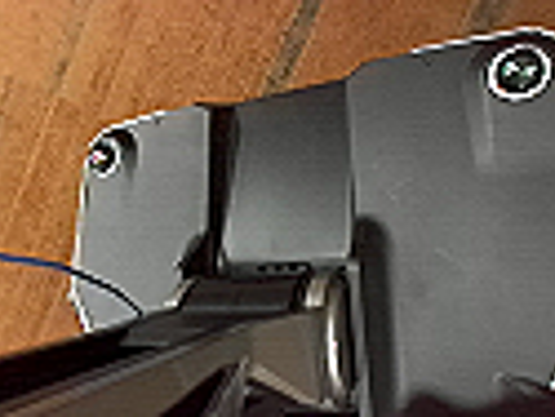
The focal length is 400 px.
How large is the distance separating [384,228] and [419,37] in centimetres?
43.6

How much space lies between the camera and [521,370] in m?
0.335

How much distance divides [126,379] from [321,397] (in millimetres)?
213

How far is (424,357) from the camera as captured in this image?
363mm

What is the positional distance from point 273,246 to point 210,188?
0.108 metres

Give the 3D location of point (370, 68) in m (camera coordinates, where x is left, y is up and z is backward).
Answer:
(-0.102, 0.154, -0.433)

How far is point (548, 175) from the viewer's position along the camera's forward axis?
1.146 feet

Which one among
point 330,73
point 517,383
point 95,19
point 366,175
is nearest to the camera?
point 517,383

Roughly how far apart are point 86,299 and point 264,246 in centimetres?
26.5

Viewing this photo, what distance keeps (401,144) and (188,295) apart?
0.254 metres

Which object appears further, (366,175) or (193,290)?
(366,175)

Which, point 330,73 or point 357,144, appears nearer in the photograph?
point 357,144

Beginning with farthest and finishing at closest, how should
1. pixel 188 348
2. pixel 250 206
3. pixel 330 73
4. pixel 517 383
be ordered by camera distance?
pixel 330 73
pixel 250 206
pixel 517 383
pixel 188 348

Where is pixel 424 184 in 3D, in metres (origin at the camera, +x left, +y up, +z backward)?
(-0.147, 0.025, -0.391)

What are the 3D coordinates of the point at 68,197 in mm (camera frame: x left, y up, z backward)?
(500, 27, -1010)

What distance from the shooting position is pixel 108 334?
0.247 m

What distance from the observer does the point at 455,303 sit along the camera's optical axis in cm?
36.3

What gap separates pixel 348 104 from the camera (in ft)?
1.431

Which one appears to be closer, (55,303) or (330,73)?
(330,73)

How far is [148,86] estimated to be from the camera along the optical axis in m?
0.922

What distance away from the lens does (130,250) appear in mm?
546

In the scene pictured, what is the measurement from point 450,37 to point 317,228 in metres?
0.432

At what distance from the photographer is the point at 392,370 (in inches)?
14.51
